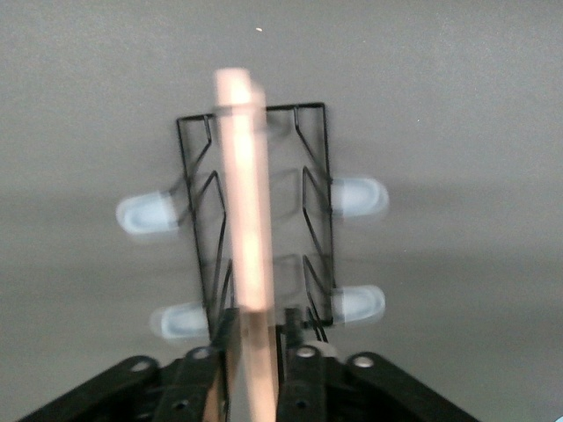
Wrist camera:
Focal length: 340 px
> The wooden bar handle at <244, 203> is how far from the camera? I need it in millimeters.
around 163 mm
